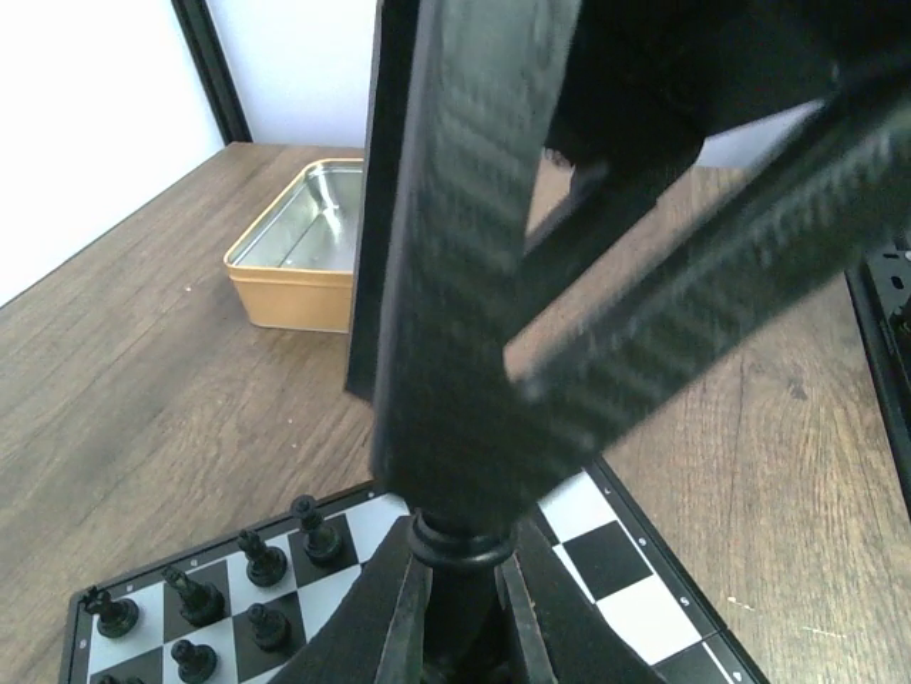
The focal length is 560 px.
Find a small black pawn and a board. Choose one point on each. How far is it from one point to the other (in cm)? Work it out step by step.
Small black pawn: at (118, 616), depth ≈ 25.8 cm
Board: at (595, 527), depth ≈ 27.8 cm
Difference across the image ≈ 23.0 cm
Depth difference = 27.8 − 25.8 = 2.0 cm
Total distance = √(difference across the image² + depth difference²) = √(23.0² + 2.0²) = 23.1 cm
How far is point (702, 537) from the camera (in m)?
0.285
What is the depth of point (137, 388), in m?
0.410
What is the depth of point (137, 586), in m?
0.277
